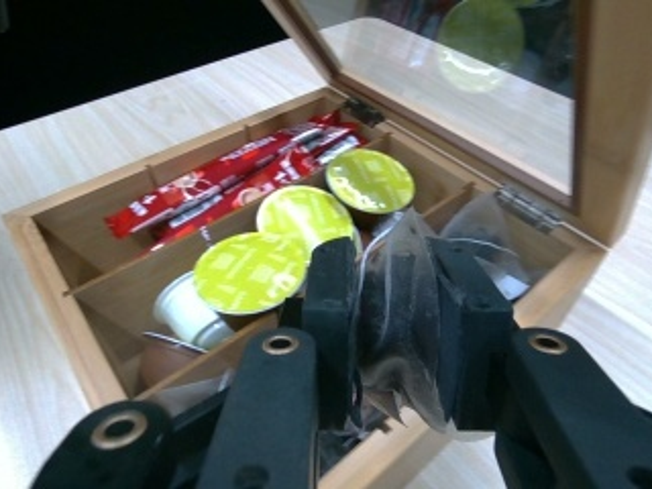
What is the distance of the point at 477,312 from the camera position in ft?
0.233

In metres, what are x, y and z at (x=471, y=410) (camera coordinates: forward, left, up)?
(0.076, -0.025, -0.029)

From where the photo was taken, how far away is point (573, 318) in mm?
279

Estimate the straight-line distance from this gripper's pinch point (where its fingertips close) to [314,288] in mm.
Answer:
36

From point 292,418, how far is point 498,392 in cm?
3.8

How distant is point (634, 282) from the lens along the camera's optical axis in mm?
298

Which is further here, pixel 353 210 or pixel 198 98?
pixel 198 98

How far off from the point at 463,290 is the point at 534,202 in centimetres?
18.4

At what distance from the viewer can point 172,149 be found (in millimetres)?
286

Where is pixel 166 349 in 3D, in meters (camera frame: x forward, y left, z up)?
(0.208, 0.073, -0.049)

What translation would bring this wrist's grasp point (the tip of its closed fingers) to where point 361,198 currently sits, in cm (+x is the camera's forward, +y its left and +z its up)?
(14.1, -0.6, 3.3)

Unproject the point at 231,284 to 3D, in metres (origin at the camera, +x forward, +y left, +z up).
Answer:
(0.202, 0.042, -0.018)

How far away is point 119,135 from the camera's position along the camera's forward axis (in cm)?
43.4

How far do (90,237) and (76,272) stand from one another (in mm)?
23

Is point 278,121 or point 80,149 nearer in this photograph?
point 278,121

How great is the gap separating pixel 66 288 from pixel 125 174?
8.6 centimetres

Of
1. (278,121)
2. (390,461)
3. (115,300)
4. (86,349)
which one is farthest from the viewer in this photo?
(278,121)

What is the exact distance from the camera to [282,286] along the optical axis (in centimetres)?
20.0

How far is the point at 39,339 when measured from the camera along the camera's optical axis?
0.280 m

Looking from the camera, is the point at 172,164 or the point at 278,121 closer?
the point at 172,164

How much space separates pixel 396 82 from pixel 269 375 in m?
0.230

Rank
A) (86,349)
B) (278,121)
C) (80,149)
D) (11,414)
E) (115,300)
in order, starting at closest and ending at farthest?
1. (86,349)
2. (115,300)
3. (11,414)
4. (278,121)
5. (80,149)

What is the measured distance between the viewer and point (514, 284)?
22.2cm

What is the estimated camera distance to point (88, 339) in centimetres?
19.2

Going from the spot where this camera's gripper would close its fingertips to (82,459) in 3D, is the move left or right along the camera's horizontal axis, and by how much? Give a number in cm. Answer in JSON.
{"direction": "left", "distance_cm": 4.3}

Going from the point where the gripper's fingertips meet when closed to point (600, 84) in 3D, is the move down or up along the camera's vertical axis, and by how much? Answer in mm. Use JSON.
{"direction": "up", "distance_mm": 52}

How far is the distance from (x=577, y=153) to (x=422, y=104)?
114mm
